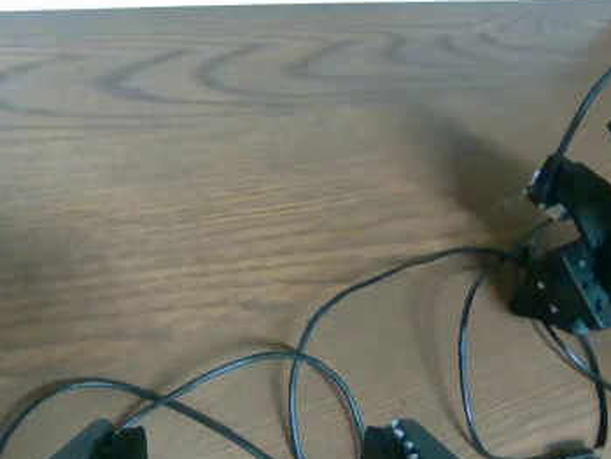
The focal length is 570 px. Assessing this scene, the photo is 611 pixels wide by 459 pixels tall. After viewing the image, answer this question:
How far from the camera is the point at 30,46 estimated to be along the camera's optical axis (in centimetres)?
50.0

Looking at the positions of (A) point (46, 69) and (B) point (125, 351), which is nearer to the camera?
(B) point (125, 351)

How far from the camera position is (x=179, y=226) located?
17.93 inches

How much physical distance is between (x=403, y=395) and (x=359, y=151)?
0.24 metres

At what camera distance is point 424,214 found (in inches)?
22.07

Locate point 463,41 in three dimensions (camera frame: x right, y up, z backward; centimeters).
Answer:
(19.8, 23.8, -74.9)

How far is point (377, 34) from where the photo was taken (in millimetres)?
694

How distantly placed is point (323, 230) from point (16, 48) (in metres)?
0.32

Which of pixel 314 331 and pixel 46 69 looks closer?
pixel 314 331

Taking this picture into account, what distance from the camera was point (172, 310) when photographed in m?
0.41

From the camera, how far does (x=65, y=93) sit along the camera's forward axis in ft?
1.59

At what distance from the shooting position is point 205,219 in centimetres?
46.8

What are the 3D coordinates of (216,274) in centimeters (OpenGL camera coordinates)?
(-7.1, -3.5, -44.4)

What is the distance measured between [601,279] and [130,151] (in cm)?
38.5

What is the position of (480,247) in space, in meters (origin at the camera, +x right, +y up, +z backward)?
(0.166, -0.018, -0.561)

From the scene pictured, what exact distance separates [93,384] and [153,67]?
12.23 inches

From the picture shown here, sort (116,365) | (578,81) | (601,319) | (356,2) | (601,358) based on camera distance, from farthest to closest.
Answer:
(578,81)
(356,2)
(601,358)
(601,319)
(116,365)

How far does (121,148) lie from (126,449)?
0.43 metres

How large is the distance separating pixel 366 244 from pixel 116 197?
0.22 meters

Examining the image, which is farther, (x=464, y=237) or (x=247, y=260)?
(x=464, y=237)

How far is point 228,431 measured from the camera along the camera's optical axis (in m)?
0.38

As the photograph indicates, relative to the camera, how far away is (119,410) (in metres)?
0.36

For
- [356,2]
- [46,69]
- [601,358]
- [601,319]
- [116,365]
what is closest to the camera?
[116,365]
